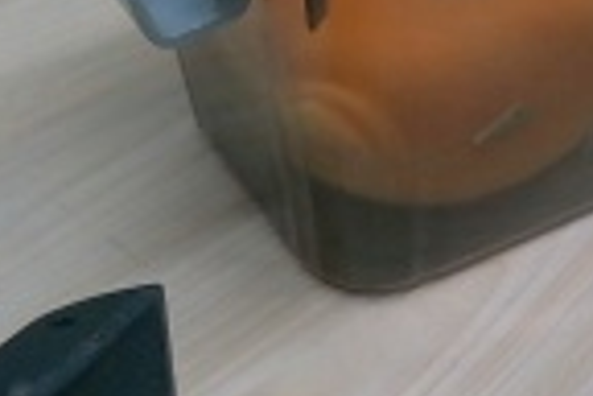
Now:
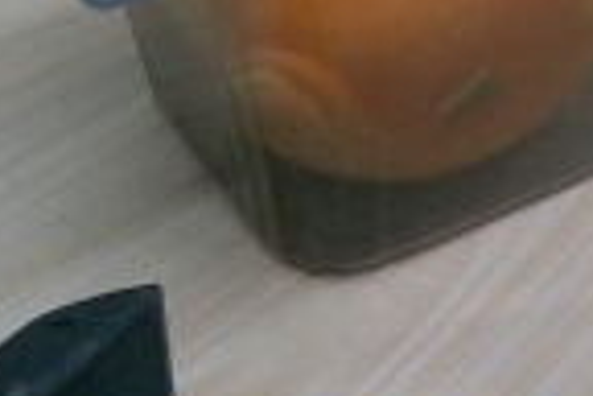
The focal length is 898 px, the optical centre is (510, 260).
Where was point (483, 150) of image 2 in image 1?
[514, 177]
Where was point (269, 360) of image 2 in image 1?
[310, 376]
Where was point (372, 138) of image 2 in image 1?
[411, 165]
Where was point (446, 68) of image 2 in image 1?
[482, 100]
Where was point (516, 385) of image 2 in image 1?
out of view
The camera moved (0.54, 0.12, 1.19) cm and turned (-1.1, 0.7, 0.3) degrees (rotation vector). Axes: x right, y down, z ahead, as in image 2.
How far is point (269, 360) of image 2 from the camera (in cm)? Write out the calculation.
In image 1: (310, 376)
Lens distortion: small
Without the rotation = (310, 376) rotated by (1.1, -0.7, -0.3) degrees = (299, 360)
Disparity in x = 299 − 269 = 30 px
Pixels from centre = 299 − 510 = -211 px
Depth = (focal length × move right − pixels from centre × move ahead) / disparity = (898 × 0.54 − (-211) × 1.19) / 30 = (484.92 − (-251.09)) / 30 = 736.01 / 30 = 24.5 cm
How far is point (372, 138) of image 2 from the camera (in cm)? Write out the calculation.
In image 1: (411, 165)
Lens distortion: small
Without the rotation = (411, 165) rotated by (1.1, -0.7, -0.3) degrees = (399, 148)
Disparity in x = 399 − 372 = 27 px
Pixels from centre = 399 − 510 = -111 px
Depth = (focal length × move right − pixels from centre × move ahead) / disparity = (898 × 0.54 − (-111) × 1.19) / 27 = (484.92 − (-132.09)) / 27 = 617.01 / 27 = 22.9 cm
